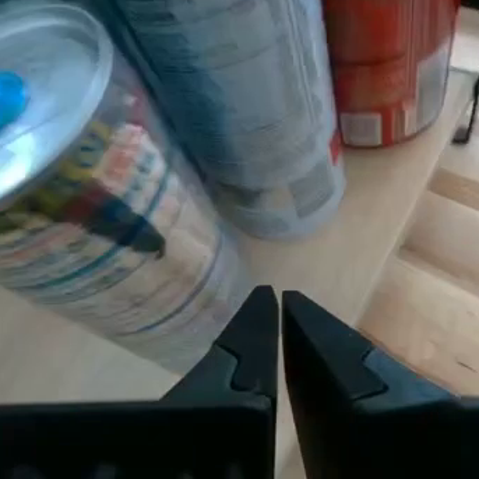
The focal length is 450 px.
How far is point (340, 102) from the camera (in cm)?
18.2
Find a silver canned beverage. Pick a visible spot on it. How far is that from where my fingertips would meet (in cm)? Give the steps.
Where the fingertips would meet: at (290, 305), depth ≈ 10.9 cm
Silver canned beverage: at (229, 30), depth ≈ 10.7 cm
Forward = object depth - fingertip depth = 10.7 - 10.9 = -0.2 cm
Right of the fingertips ≈ -1.4 cm
Down from the fingertips ≈ -6.5 cm
Distance = sqrt(forward^2 + right^2 + down^2) = sqrt((-0.2)^2 + (-1.4)^2 + (-6.5)^2) = 6.7 cm
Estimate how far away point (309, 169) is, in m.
0.164
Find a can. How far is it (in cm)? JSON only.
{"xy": [391, 13], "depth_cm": 14.5}
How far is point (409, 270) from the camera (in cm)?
22.8
